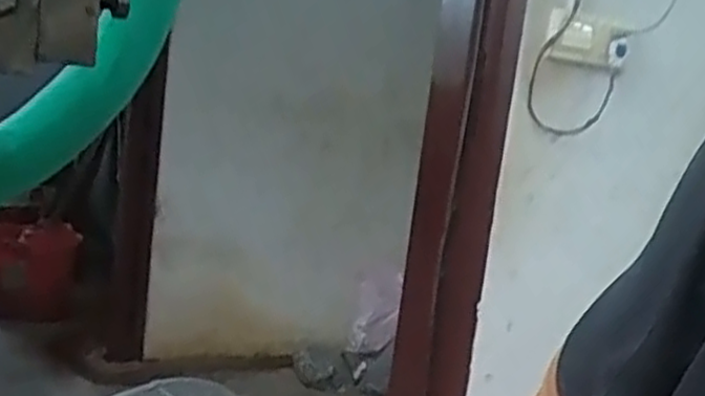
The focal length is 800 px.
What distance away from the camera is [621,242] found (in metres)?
1.655

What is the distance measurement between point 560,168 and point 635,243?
1.012 ft

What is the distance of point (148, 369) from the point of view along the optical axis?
9.343 ft

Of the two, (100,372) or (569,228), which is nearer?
(569,228)

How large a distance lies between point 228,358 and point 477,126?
1672mm

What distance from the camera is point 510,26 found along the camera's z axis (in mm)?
1408

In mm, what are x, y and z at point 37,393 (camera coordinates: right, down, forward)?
(-1039, 646, 2666)

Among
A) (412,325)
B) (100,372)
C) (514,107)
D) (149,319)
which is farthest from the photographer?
(100,372)

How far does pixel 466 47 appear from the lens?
4.939 ft

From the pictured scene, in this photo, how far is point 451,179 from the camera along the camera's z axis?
1485 millimetres

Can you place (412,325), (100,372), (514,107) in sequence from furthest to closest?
(100,372) → (412,325) → (514,107)

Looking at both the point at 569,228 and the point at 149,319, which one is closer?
the point at 569,228

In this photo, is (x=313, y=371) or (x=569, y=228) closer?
(x=569, y=228)

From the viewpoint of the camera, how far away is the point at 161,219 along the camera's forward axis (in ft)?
7.742

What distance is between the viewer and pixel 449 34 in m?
1.500

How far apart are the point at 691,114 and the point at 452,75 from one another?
0.538 metres

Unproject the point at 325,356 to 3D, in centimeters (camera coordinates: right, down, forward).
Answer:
(-9.6, 57.4, 288.1)

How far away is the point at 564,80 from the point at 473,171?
0.777 feet

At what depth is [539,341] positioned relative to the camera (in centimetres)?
163.8

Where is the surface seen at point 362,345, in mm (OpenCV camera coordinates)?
(35, 513, 2773)

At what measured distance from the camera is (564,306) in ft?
5.394

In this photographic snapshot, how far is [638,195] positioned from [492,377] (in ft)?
1.588

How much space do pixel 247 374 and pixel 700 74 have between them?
184.1 cm
